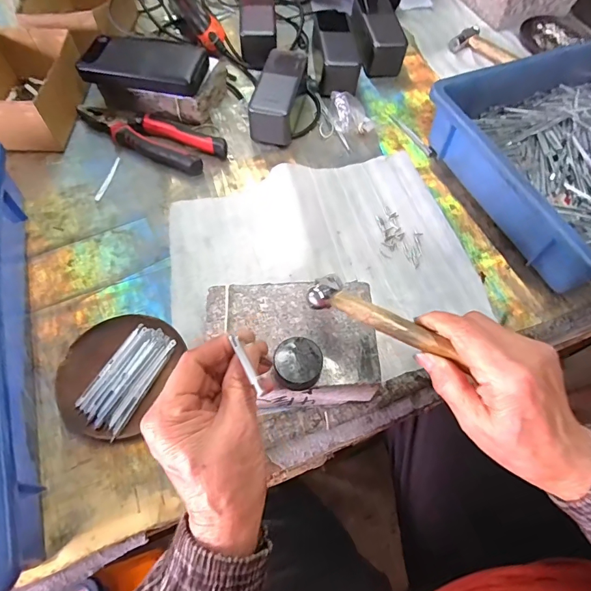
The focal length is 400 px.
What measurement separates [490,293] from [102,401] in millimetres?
403

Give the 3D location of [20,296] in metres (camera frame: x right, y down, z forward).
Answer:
(-0.277, 0.001, 0.404)

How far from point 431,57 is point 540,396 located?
0.600 metres

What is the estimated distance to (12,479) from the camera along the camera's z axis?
0.924 feet

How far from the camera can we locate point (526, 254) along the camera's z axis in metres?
0.449

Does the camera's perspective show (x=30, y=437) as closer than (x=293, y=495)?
Yes

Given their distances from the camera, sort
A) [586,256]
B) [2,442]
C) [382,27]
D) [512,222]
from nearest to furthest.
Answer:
[2,442]
[586,256]
[512,222]
[382,27]

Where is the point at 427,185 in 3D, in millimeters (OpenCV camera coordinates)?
(167, -140, 510)

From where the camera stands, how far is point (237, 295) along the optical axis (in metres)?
0.359

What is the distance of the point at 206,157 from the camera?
517 mm

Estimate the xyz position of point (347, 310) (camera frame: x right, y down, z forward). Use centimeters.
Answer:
(3.8, 1.1, 29.3)

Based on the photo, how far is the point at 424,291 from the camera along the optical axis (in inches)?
17.06

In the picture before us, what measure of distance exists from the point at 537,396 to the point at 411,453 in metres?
0.252

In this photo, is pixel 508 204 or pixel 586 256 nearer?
pixel 586 256

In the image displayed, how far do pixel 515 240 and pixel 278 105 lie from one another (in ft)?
1.069

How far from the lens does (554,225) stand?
386mm

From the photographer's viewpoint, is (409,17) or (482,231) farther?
(409,17)

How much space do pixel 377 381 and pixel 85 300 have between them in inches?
12.25

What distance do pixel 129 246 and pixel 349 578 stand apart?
414 mm

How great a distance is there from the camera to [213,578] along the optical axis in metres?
0.209

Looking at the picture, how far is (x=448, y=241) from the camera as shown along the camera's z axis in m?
0.468

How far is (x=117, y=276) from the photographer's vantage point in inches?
17.09

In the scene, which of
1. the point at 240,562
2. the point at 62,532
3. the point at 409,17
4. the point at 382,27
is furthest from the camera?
the point at 409,17
